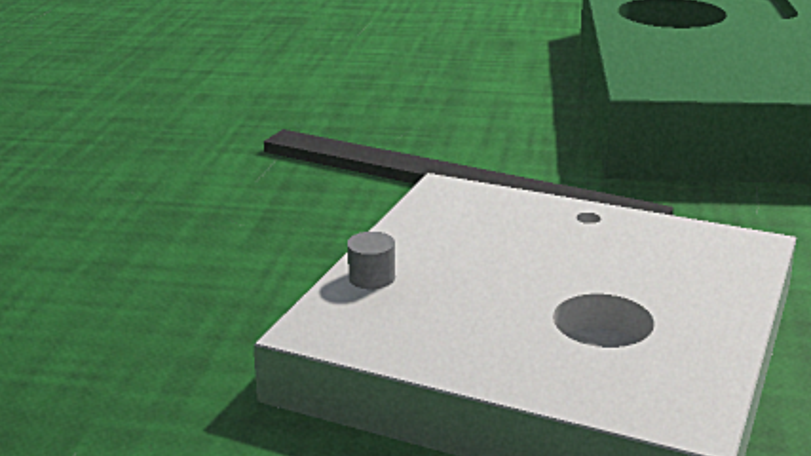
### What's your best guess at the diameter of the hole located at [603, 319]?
2.6 cm

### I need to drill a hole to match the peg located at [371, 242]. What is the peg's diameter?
1.3 cm

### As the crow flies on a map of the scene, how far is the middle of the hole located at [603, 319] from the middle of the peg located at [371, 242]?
6.6 cm

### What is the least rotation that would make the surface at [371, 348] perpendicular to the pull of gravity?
0°

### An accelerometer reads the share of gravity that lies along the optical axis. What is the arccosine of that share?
63°

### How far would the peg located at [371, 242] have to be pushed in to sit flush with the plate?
1.1 cm

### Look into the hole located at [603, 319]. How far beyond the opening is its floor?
1.1 cm

